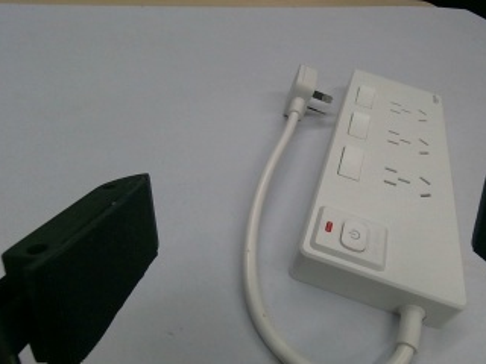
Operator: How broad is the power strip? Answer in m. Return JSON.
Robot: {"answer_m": 0.086}
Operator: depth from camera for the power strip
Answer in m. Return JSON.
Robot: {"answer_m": 0.206}
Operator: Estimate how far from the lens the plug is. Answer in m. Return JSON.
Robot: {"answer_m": 0.257}
